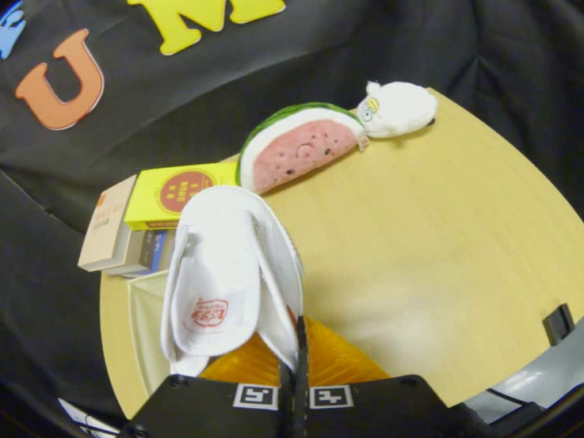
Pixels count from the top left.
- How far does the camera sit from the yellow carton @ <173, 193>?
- About 0.514 m.
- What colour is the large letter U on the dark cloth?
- Orange
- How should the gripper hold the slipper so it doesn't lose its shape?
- Grip it gently but firmly, without squeezing hard enough to crush the soft material.
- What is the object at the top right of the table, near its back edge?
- A white plush toy
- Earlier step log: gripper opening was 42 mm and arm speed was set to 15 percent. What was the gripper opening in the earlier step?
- 42 mm
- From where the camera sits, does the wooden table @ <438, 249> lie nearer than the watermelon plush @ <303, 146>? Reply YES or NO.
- YES.
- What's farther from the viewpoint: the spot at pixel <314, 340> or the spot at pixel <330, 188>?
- The spot at pixel <330, 188> is the farther one.
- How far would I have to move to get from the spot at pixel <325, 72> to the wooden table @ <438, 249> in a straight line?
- ~0.618 m
